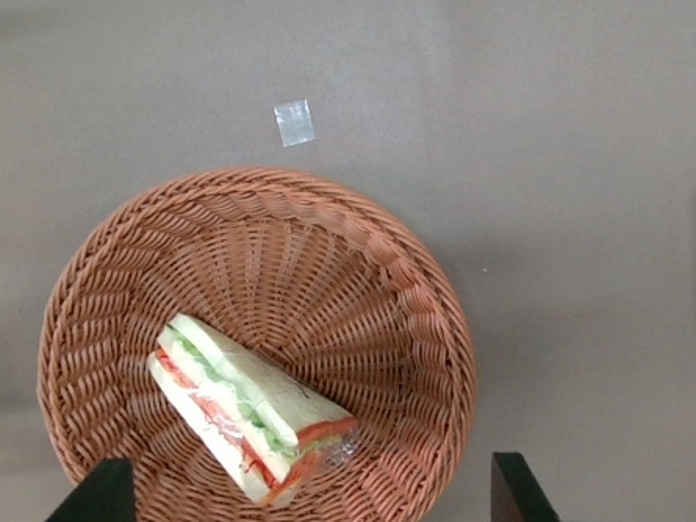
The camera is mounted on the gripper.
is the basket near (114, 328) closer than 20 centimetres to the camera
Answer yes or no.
no

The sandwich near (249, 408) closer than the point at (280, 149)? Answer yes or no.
yes

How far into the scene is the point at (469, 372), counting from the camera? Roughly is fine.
41 centimetres

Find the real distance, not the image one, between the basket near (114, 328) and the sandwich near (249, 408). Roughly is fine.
15 centimetres

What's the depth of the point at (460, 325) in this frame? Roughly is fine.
40 centimetres

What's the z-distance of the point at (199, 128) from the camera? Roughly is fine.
44 centimetres

